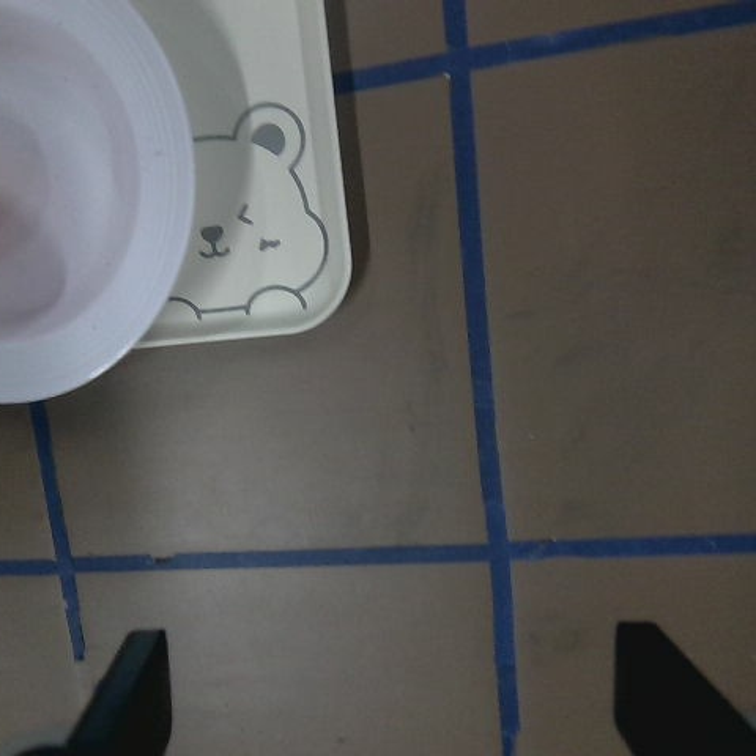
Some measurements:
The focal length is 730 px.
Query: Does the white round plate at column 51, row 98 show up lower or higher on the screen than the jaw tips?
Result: higher
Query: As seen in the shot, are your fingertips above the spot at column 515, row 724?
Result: yes
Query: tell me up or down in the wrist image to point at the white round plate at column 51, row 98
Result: up
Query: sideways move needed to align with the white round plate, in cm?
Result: left: 15 centimeters
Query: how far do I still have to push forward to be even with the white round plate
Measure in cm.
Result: 23 centimeters
